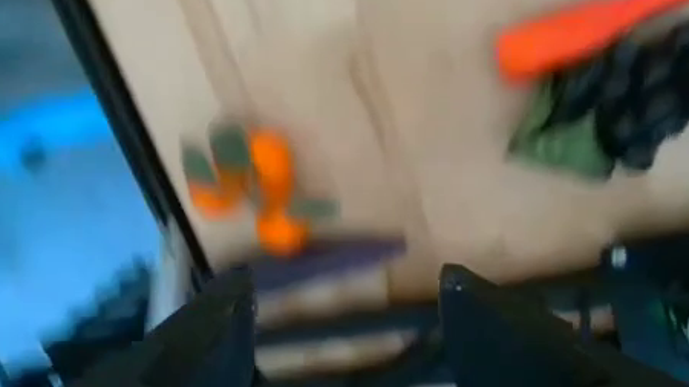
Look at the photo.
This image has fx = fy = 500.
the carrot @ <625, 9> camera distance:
10.8 in.
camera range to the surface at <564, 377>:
2.6 in.
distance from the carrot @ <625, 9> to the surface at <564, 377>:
10.5 in.
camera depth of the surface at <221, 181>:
14.3 in.
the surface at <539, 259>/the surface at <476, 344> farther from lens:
The surface at <539, 259>.
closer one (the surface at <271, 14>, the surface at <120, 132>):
The surface at <271, 14>.
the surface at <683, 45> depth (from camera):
10.7 in.
